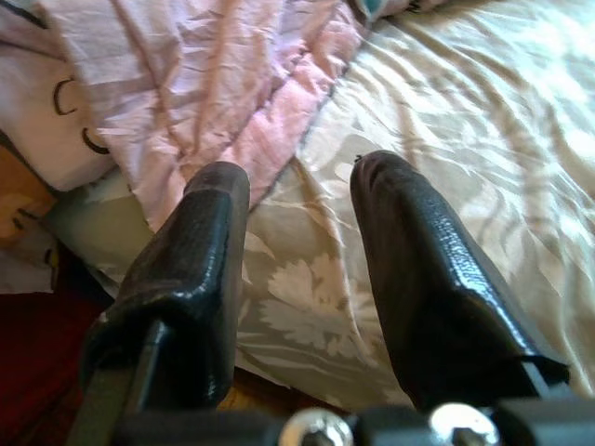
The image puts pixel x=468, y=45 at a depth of 397 mm.
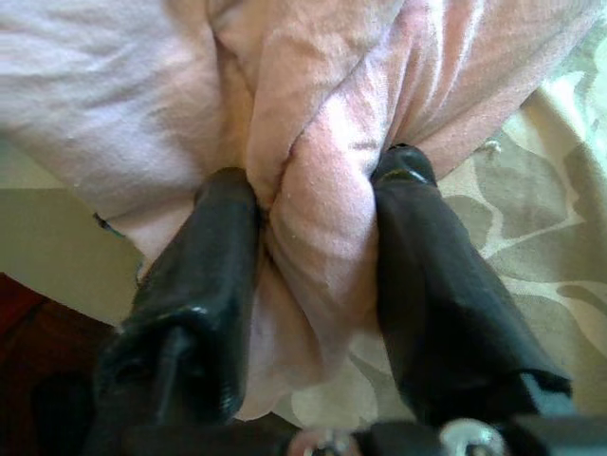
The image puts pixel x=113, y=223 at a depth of 93 mm.
